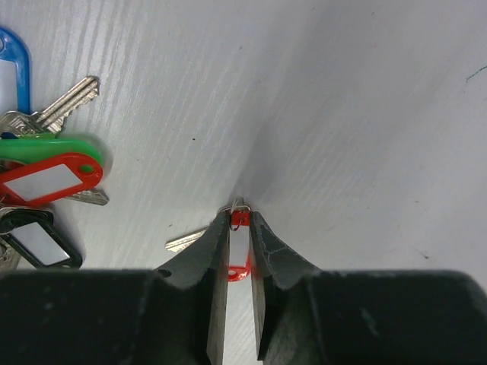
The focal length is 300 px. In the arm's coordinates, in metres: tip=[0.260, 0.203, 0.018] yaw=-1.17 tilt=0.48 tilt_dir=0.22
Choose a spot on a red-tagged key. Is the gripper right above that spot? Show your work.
Red-tagged key: at (36, 184)
Where the gripper would land: (238, 211)
Gap right in the picture ≈ -0.093 m
Gap up in the picture ≈ 0.022 m
Picture right, in the arm's axes = (cos(yaw), sin(yaw)) = (cos(-1.17), sin(-1.17)) = (0.390, -0.921)
Picture up, in the arm's axes = (-sin(yaw), cos(yaw)) = (0.921, 0.390)
Move = gap right × picture right + gap up × picture up = -0.093 × (0.390, -0.921) + 0.022 × (0.921, 0.390) = (-0.016, 0.094) m
Target = tip + move = (0.260, 0.203) + (-0.016, 0.094) = (0.244, 0.297) m
Length of the move = √((-0.016)² + 0.094²) = 0.095 m
Lined up (within 0.02 m)? 0.095 ≥ 0.02, so no
